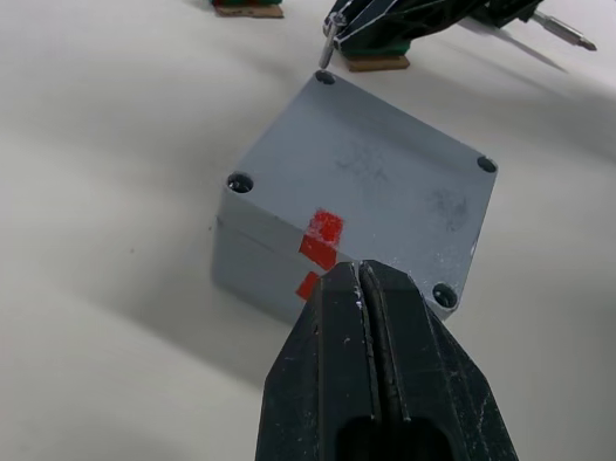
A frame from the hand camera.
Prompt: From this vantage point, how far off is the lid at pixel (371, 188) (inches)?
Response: 5.7 inches

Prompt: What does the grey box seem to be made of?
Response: It looks like it is made of hard plastic.

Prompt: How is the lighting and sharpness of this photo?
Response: Evenly lit, slightly soft

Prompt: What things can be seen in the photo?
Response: A grey box with red marks, black gripper fingers, another tool with a metal tip, a pale surface

